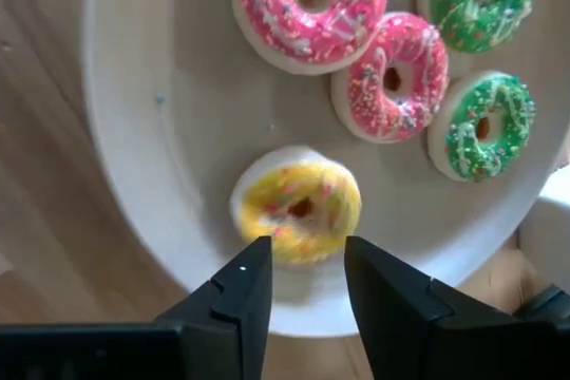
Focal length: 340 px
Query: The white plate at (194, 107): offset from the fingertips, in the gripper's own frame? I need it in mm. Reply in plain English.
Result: The hand-frame displacement from the fingertips to the white plate at (194, 107) is 40 mm to the left, 42 mm up and 22 mm forward.
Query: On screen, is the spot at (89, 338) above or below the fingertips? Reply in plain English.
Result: In the photo, the spot at (89, 338) is below the fingertips.
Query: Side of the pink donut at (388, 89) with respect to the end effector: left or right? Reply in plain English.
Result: Relative to my fingers, the pink donut at (388, 89) is on my right.
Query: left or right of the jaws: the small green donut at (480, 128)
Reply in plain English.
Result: The small green donut at (480, 128) lies to the gripper's right.
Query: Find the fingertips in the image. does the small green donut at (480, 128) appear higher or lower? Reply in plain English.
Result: In the image, the small green donut at (480, 128) appears higher than the fingertips.
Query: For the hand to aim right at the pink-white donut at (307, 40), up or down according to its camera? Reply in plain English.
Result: To point straight at the pink-white donut at (307, 40), the robot's hand shifts in its camera picture up.
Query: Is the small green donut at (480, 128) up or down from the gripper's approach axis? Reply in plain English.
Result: For pointing at the small green donut at (480, 128), the required vertical shift in the gripper frame is up.
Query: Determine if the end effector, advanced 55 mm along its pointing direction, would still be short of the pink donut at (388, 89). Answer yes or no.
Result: No
